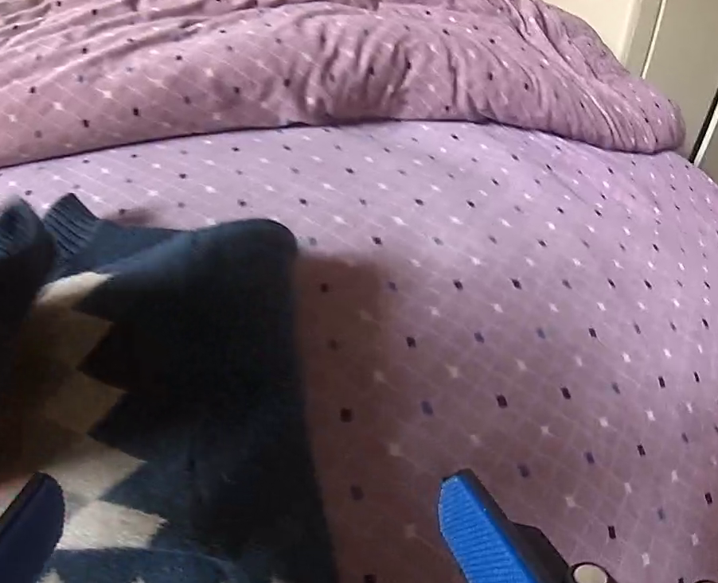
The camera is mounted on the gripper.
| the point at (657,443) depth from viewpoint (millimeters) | 295 |
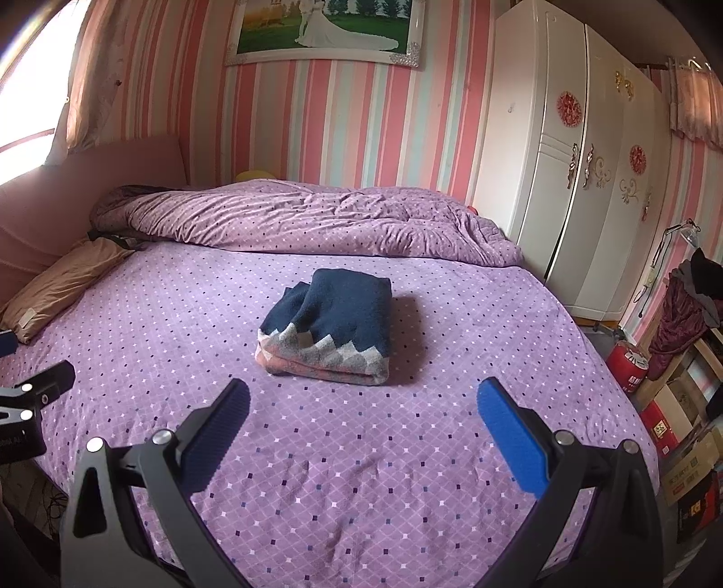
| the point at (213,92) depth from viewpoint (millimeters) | 1373 |
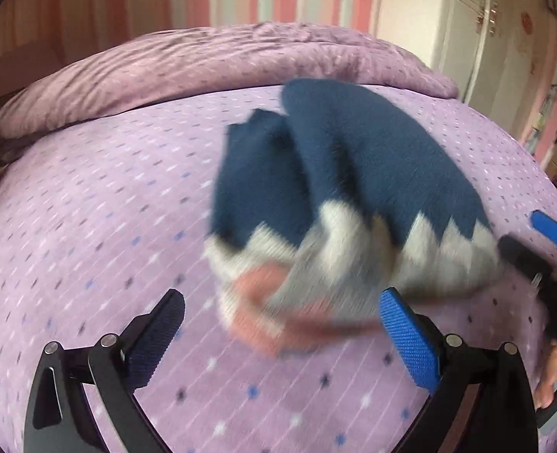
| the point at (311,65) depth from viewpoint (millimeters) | 517 |
